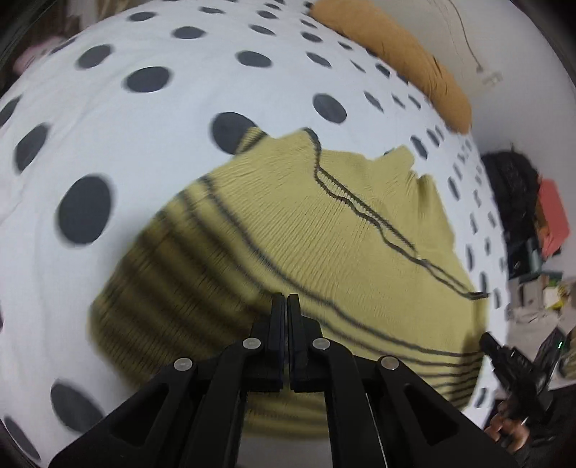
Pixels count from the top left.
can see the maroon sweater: N.
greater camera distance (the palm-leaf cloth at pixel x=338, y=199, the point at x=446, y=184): Not in this picture.
the yellow knit sweater at pixel x=341, y=234 range from camera: 21.6cm.
